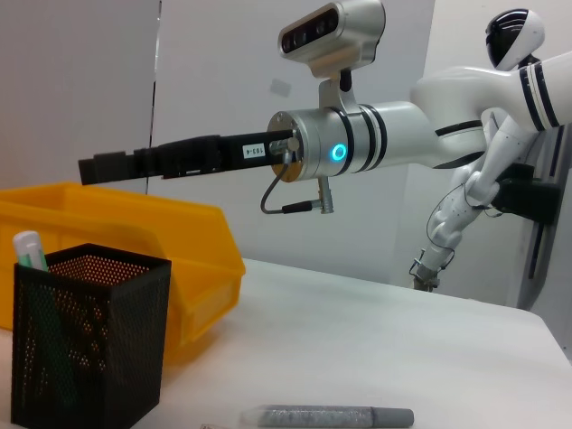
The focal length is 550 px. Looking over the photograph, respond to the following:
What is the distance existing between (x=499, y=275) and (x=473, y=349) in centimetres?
200.8

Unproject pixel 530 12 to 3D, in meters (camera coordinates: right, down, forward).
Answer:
(0.802, -0.665, 1.833)

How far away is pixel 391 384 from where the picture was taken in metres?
0.49

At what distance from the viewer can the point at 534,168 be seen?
1863mm

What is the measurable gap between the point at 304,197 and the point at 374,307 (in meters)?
0.22

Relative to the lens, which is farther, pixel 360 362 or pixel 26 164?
pixel 26 164

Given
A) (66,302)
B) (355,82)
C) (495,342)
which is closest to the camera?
(66,302)

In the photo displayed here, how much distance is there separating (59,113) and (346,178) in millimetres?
453

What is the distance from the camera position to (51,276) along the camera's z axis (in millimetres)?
335

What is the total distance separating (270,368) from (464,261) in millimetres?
2148

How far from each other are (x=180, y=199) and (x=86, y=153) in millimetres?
162

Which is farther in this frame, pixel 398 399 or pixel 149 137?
pixel 149 137

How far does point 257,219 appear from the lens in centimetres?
85.1

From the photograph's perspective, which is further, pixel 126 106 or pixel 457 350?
pixel 126 106

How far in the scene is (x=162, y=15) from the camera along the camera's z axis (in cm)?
82.1

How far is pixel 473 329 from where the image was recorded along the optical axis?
0.65 metres

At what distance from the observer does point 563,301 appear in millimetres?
1868

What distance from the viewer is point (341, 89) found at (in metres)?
0.43

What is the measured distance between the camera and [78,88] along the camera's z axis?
845 millimetres

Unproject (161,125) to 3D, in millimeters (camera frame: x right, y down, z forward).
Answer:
(-192, -137, 851)

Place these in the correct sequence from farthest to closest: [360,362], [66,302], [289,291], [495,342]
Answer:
[289,291] → [495,342] → [360,362] → [66,302]

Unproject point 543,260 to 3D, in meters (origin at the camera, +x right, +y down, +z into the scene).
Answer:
(0.874, 0.157, 1.898)

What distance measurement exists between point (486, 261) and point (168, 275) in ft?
7.51
